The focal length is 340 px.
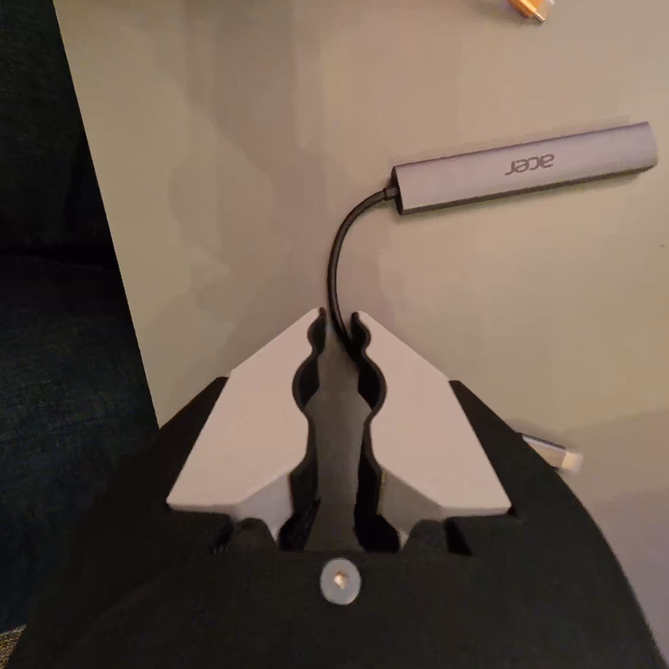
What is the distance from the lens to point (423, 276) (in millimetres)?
160

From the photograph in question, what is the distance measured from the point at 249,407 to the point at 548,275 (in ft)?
0.498

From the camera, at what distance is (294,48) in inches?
6.61

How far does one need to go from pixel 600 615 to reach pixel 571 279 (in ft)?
0.495

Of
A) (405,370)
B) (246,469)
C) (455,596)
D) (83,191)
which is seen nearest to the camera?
(455,596)

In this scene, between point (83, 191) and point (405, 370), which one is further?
point (83, 191)

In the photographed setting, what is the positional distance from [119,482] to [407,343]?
0.397 ft

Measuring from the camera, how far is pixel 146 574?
2.06 inches

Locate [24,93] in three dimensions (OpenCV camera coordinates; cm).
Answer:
(-17.9, -13.8, 20.5)

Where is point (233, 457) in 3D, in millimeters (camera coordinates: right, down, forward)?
(-22, 27, 72)

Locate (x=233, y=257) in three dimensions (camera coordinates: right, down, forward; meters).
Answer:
(-0.046, -0.035, 0.158)

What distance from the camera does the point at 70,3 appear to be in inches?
6.54

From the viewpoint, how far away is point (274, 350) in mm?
106

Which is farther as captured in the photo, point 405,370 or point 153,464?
point 405,370

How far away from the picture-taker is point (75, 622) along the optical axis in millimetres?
47

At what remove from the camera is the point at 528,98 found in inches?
6.64

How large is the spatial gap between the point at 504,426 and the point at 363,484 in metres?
0.086

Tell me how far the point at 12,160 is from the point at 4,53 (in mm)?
55

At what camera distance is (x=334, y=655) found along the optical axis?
0.134 feet

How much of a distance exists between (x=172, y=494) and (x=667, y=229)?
0.231 meters

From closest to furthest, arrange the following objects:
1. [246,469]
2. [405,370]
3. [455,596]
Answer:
[455,596]
[246,469]
[405,370]

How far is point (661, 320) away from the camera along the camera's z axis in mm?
160
